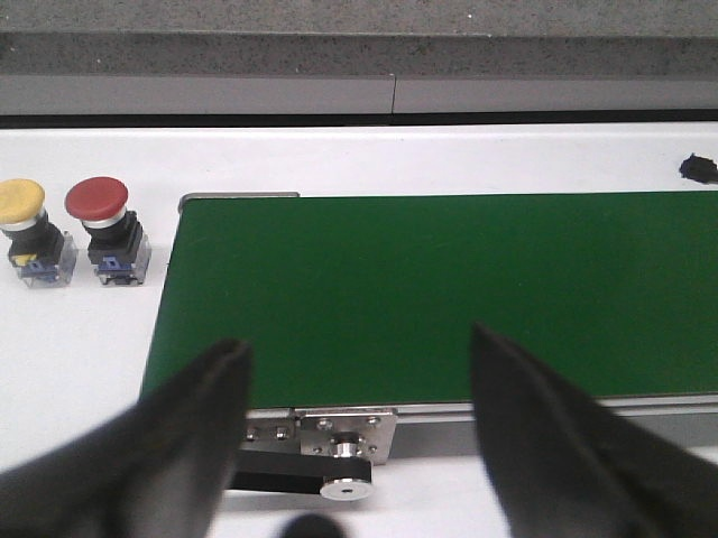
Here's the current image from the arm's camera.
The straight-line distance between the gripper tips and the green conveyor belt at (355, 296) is 204 mm.
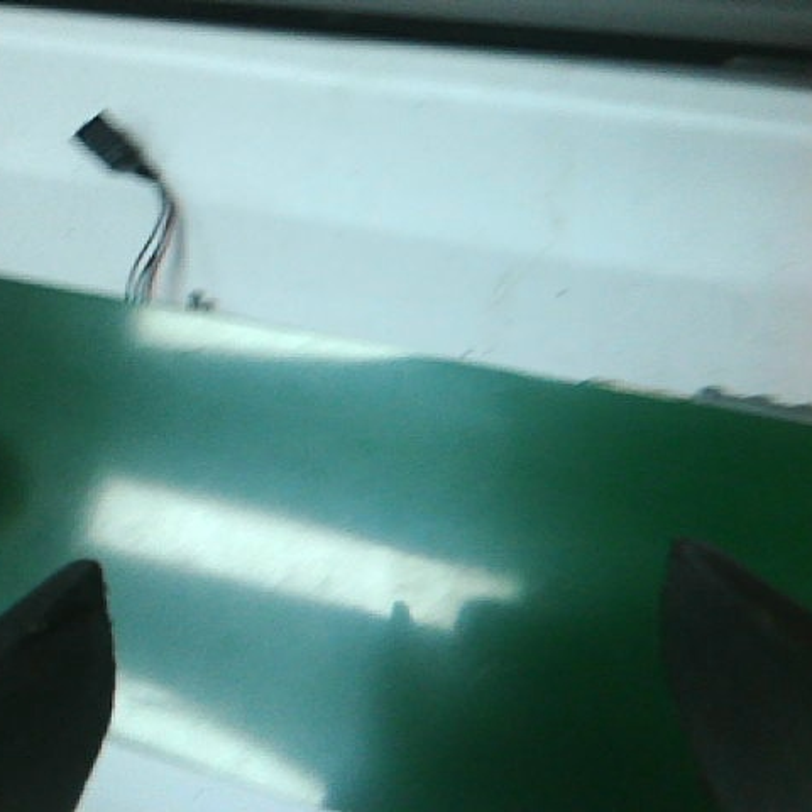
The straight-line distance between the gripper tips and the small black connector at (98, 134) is 329 mm.
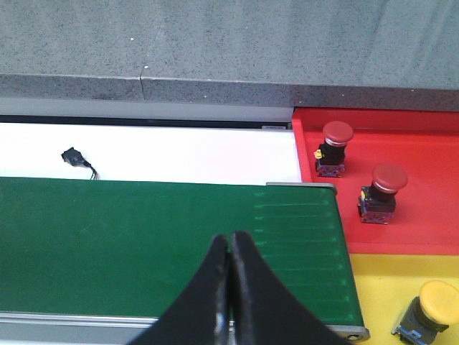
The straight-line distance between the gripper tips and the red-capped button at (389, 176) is 329 mm.
